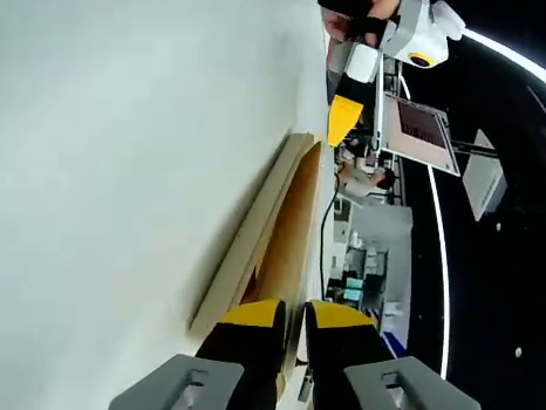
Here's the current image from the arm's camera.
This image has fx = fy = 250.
Find the depth of the point at 302,32. Answer in inches. Leave out the unit.
10.0
What depth does the camera see the cutlery case at 265,225 at, in inches? Leave out the unit.
6.9
Is the point at 458,271 or is the desk at 101,143 the farther one from the camera?
point at 458,271
